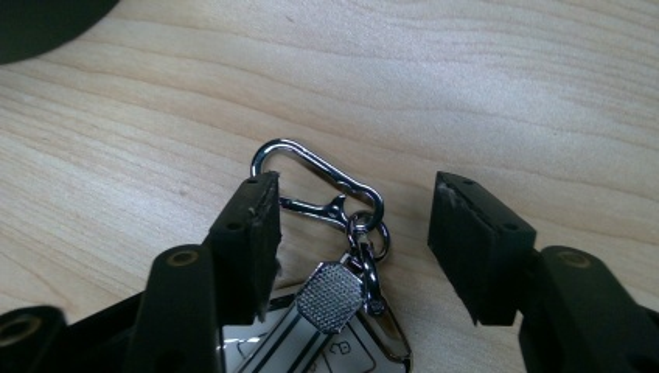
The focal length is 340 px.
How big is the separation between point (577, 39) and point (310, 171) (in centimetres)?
9.7

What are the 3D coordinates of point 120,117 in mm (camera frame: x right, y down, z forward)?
(-73, -24, 117)

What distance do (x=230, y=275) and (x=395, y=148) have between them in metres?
0.068

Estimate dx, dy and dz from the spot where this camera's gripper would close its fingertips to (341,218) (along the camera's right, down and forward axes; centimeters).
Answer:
(-0.5, 0.4, 0.2)

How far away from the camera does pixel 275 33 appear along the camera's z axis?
113mm

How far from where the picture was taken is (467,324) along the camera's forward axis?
116mm

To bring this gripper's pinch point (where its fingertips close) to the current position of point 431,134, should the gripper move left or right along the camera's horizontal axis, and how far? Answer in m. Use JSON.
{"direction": "right", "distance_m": 0.025}

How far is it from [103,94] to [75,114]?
13 millimetres

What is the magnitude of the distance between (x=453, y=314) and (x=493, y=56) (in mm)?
88

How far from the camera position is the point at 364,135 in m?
0.113

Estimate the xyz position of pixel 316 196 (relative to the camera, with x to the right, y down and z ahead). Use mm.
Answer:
(-4, 4, 116)

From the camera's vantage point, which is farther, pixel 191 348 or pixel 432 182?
pixel 432 182

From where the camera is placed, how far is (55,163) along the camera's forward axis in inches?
4.70

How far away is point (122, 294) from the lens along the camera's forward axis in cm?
12.1

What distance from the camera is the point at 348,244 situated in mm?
115

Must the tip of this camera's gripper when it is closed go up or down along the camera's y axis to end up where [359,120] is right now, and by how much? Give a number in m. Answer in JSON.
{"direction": "up", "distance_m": 0.029}

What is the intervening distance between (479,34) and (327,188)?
0.071 metres

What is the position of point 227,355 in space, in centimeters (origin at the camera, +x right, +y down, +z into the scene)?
(-2.7, 4.5, 8.9)

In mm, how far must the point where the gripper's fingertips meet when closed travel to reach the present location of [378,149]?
20

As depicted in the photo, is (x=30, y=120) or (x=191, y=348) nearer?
(x=191, y=348)

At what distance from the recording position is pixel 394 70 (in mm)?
112

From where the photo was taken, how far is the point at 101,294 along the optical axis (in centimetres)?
12.1

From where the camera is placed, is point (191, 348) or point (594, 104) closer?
point (191, 348)

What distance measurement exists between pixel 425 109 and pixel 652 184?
0.256ft

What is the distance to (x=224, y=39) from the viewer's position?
0.113m
